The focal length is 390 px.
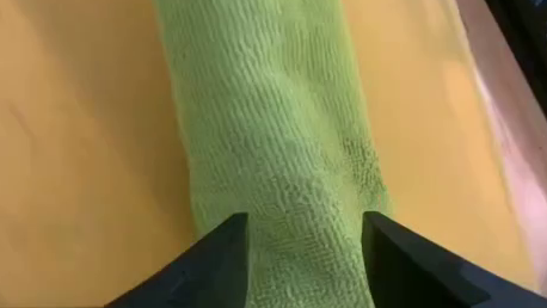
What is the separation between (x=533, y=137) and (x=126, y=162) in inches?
7.86

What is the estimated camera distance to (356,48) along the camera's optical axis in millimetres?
175

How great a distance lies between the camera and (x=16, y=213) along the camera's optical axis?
0.133 metres

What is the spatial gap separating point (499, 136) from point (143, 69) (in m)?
0.172

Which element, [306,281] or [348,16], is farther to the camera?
[348,16]

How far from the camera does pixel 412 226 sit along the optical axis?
0.178m

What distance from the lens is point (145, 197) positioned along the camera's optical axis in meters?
0.145

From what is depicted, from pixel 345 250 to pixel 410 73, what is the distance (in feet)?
0.324

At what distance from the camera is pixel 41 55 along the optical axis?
0.452 feet

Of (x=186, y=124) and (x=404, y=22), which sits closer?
(x=186, y=124)

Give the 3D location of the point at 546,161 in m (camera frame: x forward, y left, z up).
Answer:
(0.205, -0.144, -0.004)

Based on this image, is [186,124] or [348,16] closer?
[186,124]

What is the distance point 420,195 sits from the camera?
181 millimetres

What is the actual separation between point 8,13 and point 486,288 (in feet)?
0.540

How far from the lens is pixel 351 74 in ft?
0.501

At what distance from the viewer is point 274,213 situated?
0.121 metres

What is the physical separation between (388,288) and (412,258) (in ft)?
0.047

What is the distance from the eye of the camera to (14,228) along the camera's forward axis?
0.435 feet

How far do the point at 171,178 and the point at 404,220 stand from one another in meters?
0.105

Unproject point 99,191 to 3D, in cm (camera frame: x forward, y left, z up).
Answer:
(14.1, 6.4, -1.4)

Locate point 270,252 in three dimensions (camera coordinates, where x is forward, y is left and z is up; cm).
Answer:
(12.3, 0.1, -3.1)
